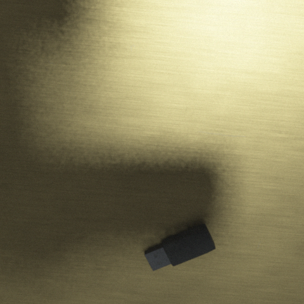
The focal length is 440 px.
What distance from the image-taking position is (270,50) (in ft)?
0.726

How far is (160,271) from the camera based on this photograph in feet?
0.865

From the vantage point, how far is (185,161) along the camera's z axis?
0.791ft

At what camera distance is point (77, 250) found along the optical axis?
10.22 inches

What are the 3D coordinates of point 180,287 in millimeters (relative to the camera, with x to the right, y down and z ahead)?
(17, 81, 267)

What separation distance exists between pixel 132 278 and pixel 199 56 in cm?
13.6

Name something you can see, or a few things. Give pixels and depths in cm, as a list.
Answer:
- plug (180, 247): 24.8 cm

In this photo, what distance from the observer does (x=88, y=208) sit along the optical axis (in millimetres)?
251

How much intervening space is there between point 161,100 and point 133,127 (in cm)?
2.1

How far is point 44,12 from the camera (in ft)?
0.714

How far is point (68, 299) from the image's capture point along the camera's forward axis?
0.271m

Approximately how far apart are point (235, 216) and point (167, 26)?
11.1cm

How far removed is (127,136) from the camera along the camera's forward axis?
237 millimetres

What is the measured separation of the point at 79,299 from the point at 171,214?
3.13 inches

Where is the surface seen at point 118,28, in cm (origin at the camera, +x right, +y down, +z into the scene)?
(-1.6, -6.1, 21.9)
